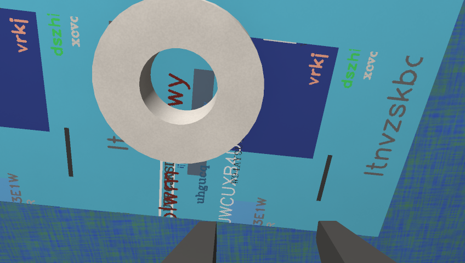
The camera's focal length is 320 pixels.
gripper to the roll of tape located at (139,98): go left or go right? left
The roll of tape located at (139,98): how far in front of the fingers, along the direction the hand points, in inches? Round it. 2 inches
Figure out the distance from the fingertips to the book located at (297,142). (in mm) 79 millimeters
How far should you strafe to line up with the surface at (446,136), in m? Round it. right by 0.11 meters
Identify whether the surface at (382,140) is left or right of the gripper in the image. right
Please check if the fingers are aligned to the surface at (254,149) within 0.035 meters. yes
